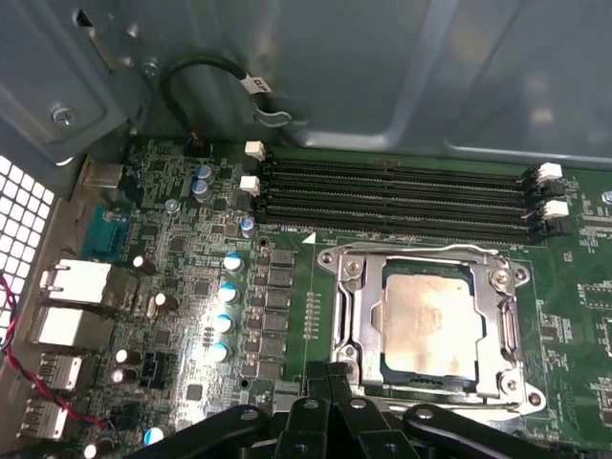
**Is the green motherboard at x=287, y=287 more distant from the camera than 100 millimetres?
A: Yes
B: No**
A

**How far does the camera sit from the cpu cover at x=359, y=316?
A: 94 millimetres
B: 572 millimetres
C: 313 millimetres
D: 171 millimetres**
D

**Do you think the spot at pixel x=16, y=145 or the capacitors at x=229, y=292 is closer to the camera?
A: the spot at pixel x=16, y=145
B: the capacitors at x=229, y=292**
A

**Between the capacitors at x=229, y=292 and the cpu cover at x=359, y=316, how far is it?
A: 22 millimetres
B: 59 millimetres
C: 36 millimetres**
B

